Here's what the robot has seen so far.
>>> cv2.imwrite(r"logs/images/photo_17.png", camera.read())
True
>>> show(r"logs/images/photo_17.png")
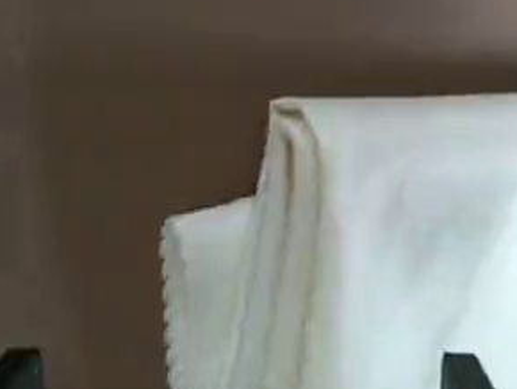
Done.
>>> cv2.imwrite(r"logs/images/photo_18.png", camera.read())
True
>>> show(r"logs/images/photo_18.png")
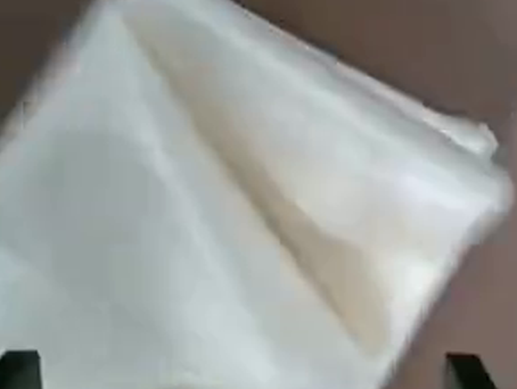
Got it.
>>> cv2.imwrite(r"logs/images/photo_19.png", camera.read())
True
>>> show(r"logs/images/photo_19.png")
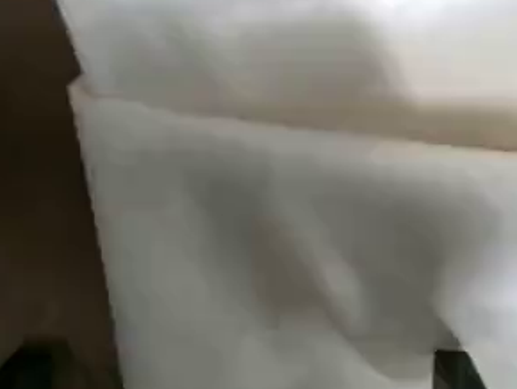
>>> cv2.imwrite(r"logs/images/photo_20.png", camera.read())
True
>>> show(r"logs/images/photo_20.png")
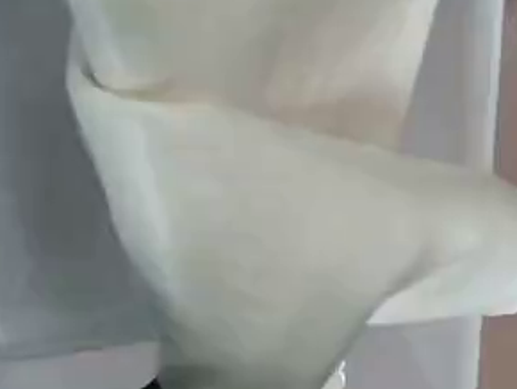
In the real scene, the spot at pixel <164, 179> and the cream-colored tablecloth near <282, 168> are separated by 19 mm, point to point.
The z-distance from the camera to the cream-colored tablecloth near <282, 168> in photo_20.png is 115 mm.
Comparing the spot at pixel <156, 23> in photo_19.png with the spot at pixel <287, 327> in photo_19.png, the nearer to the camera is the spot at pixel <156, 23> in photo_19.png.
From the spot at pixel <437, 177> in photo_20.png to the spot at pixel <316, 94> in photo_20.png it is 29 mm.
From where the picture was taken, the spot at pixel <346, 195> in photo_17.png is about 185 mm away.
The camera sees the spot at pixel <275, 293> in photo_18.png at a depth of 324 mm.
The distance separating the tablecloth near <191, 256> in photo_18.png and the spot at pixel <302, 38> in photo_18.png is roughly 108 mm.
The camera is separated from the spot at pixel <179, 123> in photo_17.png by 179 mm.
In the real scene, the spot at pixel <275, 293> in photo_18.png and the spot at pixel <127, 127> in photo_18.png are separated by 103 mm, point to point.
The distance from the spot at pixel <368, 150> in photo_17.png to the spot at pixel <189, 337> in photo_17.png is 70 mm.
